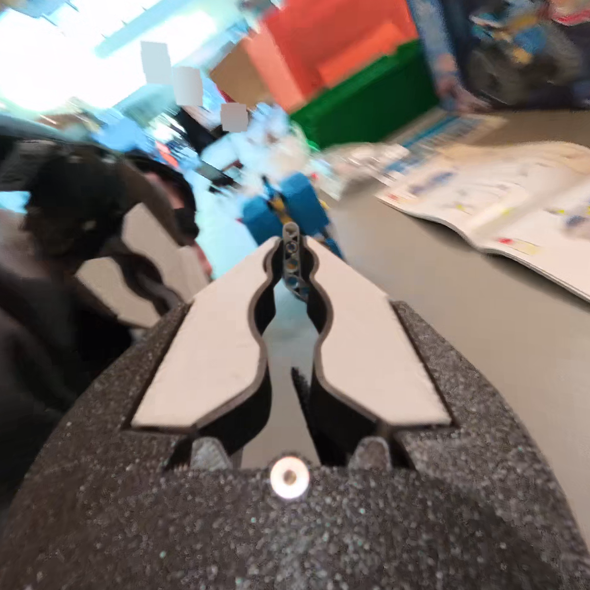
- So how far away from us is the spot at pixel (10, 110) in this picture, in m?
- approx. 4.143 meters
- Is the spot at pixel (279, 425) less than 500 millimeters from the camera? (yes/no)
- yes
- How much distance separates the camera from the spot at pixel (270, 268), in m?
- approx. 0.113 meters
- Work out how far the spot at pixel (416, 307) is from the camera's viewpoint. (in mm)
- approx. 255 millimeters
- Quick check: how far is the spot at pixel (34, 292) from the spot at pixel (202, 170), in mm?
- approx. 873 millimeters
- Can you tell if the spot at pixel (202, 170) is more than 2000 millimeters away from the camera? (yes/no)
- no
